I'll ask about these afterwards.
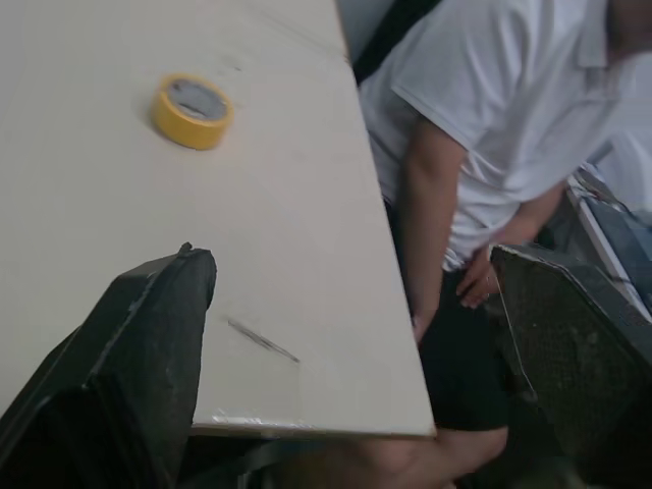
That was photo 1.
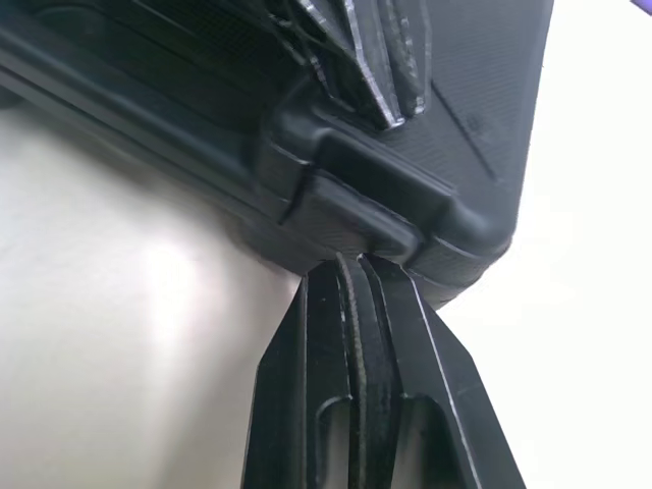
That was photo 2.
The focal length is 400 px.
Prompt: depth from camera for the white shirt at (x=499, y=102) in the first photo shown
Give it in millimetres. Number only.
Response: 585

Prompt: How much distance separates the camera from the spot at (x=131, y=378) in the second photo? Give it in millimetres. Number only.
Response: 97

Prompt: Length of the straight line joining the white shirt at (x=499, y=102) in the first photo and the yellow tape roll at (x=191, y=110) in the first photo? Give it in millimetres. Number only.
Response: 504

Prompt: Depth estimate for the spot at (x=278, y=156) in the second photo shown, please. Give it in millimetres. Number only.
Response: 83

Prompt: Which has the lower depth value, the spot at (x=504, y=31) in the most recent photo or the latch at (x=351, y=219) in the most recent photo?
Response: latch at (x=351, y=219) in the most recent photo

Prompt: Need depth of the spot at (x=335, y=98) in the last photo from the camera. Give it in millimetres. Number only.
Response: 81

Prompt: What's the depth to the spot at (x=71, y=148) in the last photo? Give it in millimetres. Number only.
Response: 125

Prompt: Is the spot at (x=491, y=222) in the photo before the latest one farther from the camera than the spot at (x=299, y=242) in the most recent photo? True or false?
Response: true

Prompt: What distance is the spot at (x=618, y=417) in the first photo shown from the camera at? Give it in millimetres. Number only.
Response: 60

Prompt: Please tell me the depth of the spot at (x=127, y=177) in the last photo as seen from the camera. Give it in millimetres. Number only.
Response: 125

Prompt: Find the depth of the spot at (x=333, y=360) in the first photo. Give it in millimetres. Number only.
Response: 204

